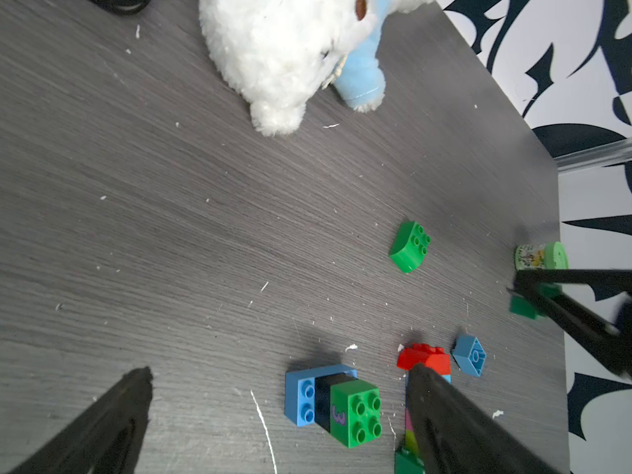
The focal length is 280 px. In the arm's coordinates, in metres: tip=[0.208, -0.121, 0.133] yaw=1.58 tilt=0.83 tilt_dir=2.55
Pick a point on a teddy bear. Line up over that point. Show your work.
Teddy bear: pixel (280, 47)
Going straight down, the gripper lands at: (187, 333)
Error right in the image ≈ 0.029 m
Error up in the image ≈ 0.172 m
Image right, in the arm's axes = (cos(yaw), sin(yaw)) = (cos(1.58), sin(1.58)) = (-0.009, 1.000)
Image up, in the arm's axes = (-sin(yaw), cos(yaw)) = (-1.000, -0.009)
Move = error right × image right + error up × image up = 0.029 × (-0.009, 1.000) + 0.172 × (-1.000, -0.009) = (-0.172, 0.027) m
New position = tip + move = (0.208, -0.121) + (-0.172, 0.027) = (0.036, -0.094) m
Length of the move = √((-0.172)² + 0.027²) = 0.174 m
Lined up before the move (within 0.02 m)? 0.174 ≥ 0.02, so no
